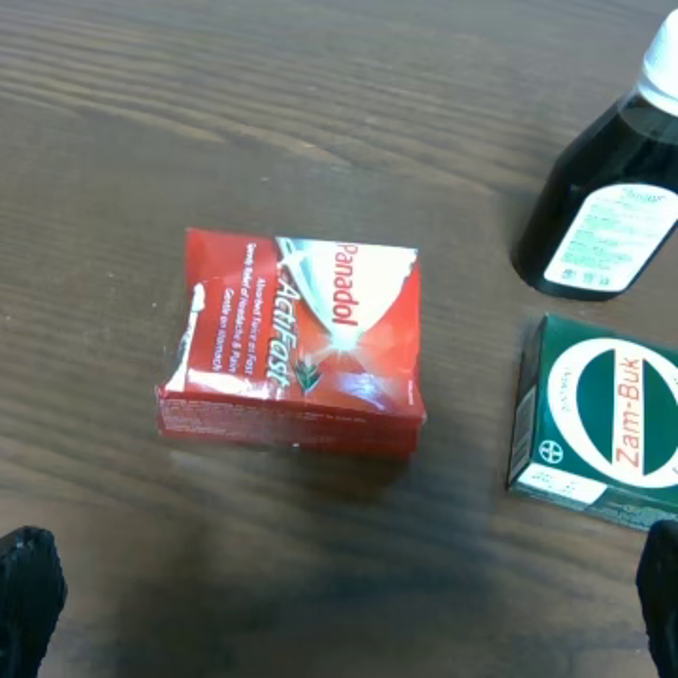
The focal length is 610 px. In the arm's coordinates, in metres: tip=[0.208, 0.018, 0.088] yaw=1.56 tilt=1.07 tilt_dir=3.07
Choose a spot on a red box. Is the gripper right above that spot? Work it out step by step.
Red box: pixel (294, 343)
Going straight down, the gripper lands at: (294, 653)
Offset right in the image ≈ -0.006 m
Offset up in the image ≈ 0.085 m
Image right, in the arm's axes = (cos(yaw), sin(yaw)) = (cos(1.56), sin(1.56)) = (0.011, 1.000)
Image up, in the arm's axes = (-sin(yaw), cos(yaw)) = (-1.000, 0.011)
Move = offset right · image right + offset up · image up = -0.006 · (0.011, 1.000) + 0.085 · (-1.000, 0.011) = (-0.085, -0.005) m
Target = tip + move = (0.208, 0.018) + (-0.085, -0.005) = (0.123, 0.013) m
Length of the move = √((-0.085)² + (-0.005)²) = 0.085 m
Lined up (within 0.02 m)? 0.085 ≥ 0.02, so no
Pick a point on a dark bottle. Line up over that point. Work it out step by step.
Dark bottle: pixel (629, 170)
Going straight down, the gripper lands at: (294, 653)
Offset right in the image ≈ 0.103 m
Offset up in the image ≈ 0.139 m
Image right, in the arm's axes = (cos(yaw), sin(yaw)) = (cos(1.56), sin(1.56)) = (0.011, 1.000)
Image up, in the arm's axes = (-sin(yaw), cos(yaw)) = (-1.000, 0.011)
Move = offset right · image right + offset up · image up = 0.103 · (0.011, 1.000) + 0.139 · (-1.000, 0.011) = (-0.138, 0.105) m
Target = tip + move = (0.208, 0.018) + (-0.138, 0.105) = (0.070, 0.123) m
Length of the move = √((-0.138)² + 0.105²) = 0.173 m
Lined up before moving (within 0.02 m)? 0.173 ≥ 0.02, so no
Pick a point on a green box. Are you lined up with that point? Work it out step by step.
Green box: pixel (618, 422)
Going straight down, the gripper lands at: (294, 653)
Offset right in the image ≈ 0.102 m
Offset up in the image ≈ 0.066 m
Image right, in the arm's axes = (cos(yaw), sin(yaw)) = (cos(1.56), sin(1.56)) = (0.011, 1.000)
Image up, in the arm's axes = (-sin(yaw), cos(yaw)) = (-1.000, 0.011)
Move = offset right · image right + offset up · image up = 0.102 · (0.011, 1.000) + 0.066 · (-1.000, 0.011) = (-0.065, 0.103) m
Target = tip + move = (0.208, 0.018) + (-0.065, 0.103) = (0.143, 0.121) m
Length of the move = √((-0.065)² + 0.103²) = 0.122 m
Lined up (within 0.02 m)? 0.122 ≥ 0.02, so no
